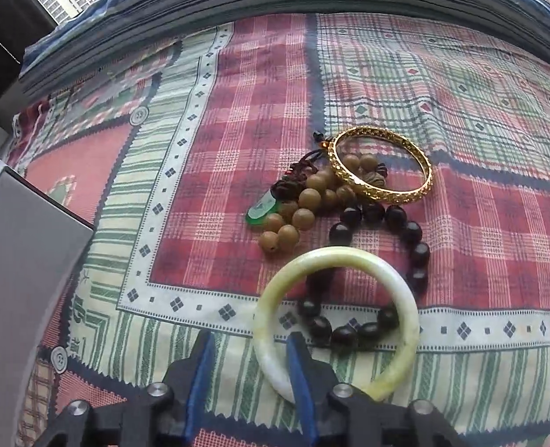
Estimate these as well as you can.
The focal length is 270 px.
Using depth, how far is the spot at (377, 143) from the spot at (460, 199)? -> 64 mm
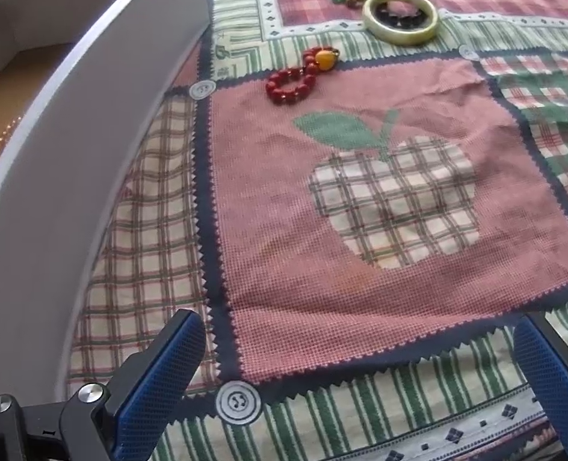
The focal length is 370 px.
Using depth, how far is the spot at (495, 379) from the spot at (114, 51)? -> 300 mm
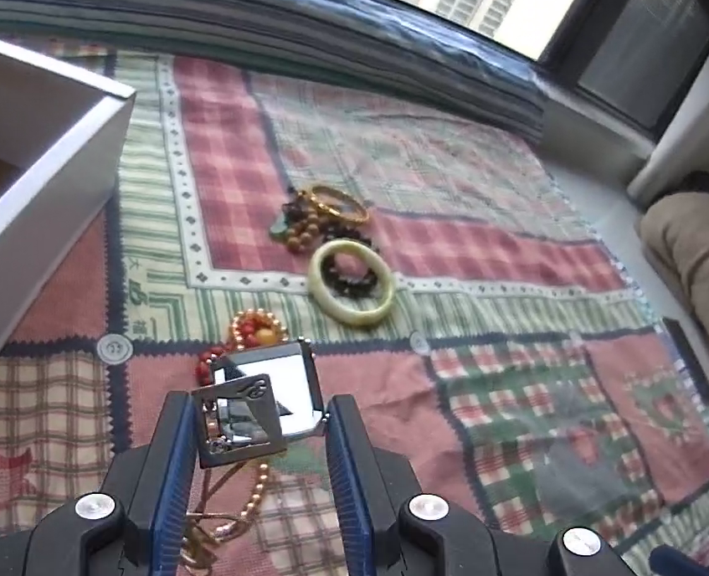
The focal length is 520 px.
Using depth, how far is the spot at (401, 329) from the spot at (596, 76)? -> 1084 mm
